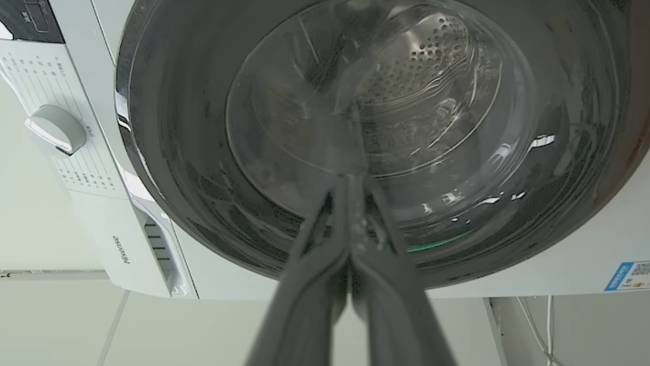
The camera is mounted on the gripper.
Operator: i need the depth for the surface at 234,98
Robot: 0.407 metres
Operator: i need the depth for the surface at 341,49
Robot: 0.416 metres
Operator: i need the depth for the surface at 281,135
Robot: 0.475 metres
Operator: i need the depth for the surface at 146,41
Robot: 0.334 metres
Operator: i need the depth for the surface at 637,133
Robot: 0.395 metres
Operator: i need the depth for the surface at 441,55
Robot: 0.427 metres
